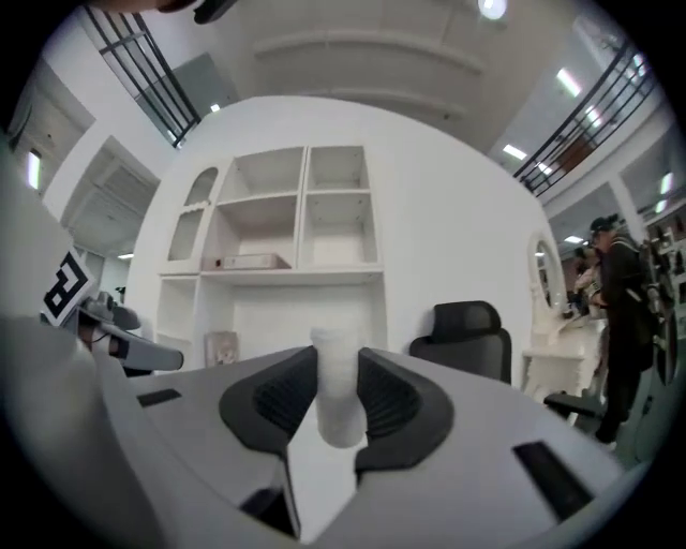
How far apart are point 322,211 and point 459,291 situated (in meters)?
0.81

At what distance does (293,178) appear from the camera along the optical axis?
2.852 feet

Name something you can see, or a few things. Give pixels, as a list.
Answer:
- cylinder (339, 397)

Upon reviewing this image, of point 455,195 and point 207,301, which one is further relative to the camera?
point 455,195

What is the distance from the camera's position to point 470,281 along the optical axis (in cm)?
76.0

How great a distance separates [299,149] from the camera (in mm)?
689

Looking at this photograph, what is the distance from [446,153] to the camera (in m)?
1.02

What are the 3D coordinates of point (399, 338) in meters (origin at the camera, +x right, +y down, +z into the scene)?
(0.259, 0.309, 0.685)

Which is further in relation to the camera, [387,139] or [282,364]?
[387,139]

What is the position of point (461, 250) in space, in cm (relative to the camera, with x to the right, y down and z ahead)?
(68.1, -11.5, 80.3)

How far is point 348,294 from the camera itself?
2.457 ft

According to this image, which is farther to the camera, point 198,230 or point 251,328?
point 251,328

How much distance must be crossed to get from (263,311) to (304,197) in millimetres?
550

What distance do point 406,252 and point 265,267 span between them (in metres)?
0.65

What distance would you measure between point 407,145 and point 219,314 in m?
1.62

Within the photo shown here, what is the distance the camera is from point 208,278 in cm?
54.4

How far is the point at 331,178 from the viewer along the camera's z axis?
34.48 inches

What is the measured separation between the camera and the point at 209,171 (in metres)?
0.65
